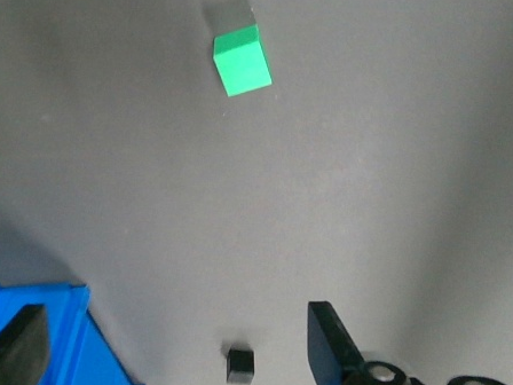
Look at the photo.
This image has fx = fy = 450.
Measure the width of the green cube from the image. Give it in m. approximately 0.035 m
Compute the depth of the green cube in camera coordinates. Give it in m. approximately 0.327 m
